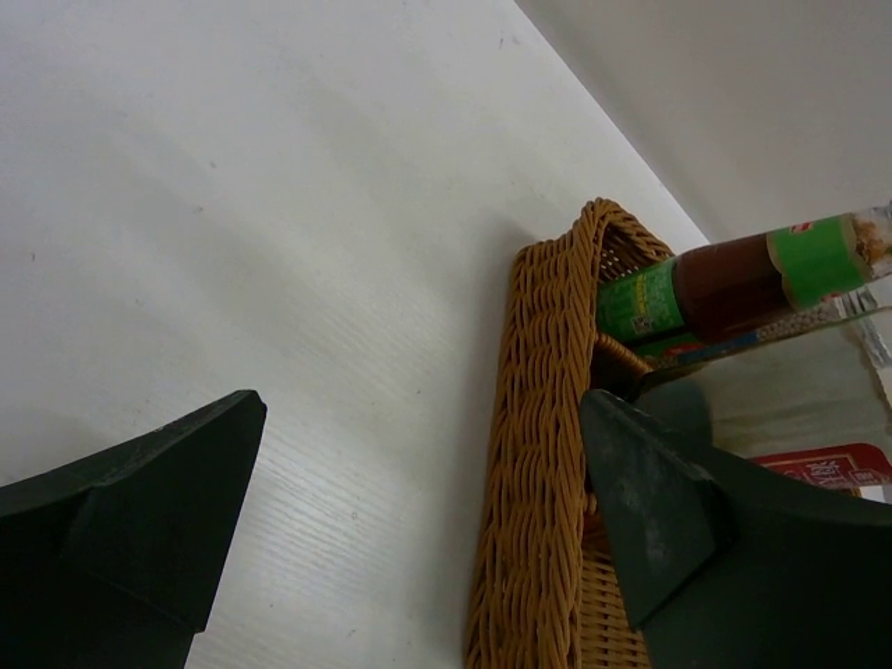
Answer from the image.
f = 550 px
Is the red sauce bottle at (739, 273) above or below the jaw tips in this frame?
Above
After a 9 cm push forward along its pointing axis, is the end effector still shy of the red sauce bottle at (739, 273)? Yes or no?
Yes
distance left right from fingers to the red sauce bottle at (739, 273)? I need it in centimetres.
Right: 15.2 cm
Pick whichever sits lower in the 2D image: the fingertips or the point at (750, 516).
The point at (750, 516)
